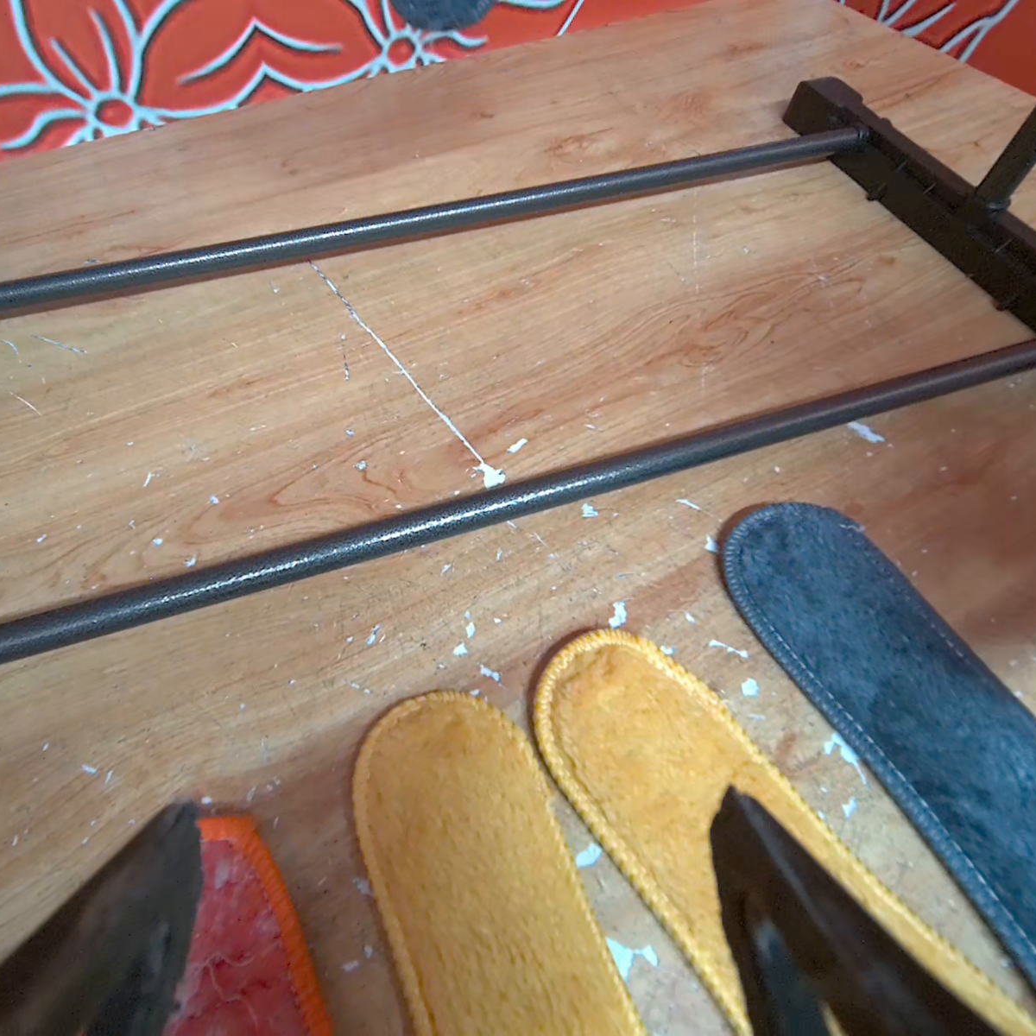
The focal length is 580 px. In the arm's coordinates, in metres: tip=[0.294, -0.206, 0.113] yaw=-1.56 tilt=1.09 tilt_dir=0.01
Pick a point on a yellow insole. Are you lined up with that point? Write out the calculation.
Yellow insole: pixel (491, 930)
Where the gripper would land if it went straight down: (435, 882)
Offset right in the picture ≈ 0.016 m
Offset up in the picture ≈ -0.011 m
Picture right, in the arm's axes = (cos(yaw), sin(yaw)) = (cos(-1.56), sin(-1.56)) = (0.011, -1.000)
Picture up, in the arm's axes = (-sin(yaw), cos(yaw)) = (1.000, 0.011)
Move = offset right · picture right + offset up · picture up = 0.016 · (0.011, -1.000) + (-0.011) · (1.000, 0.011) = (-0.011, -0.016) m
New position = tip + move = (0.294, -0.206) + (-0.011, -0.016) = (0.283, -0.222) m
Length of the move = √((-0.011)² + (-0.016)²) = 0.019 m
Lined up (within 0.02 m)? 0.019 < 0.02, so yes
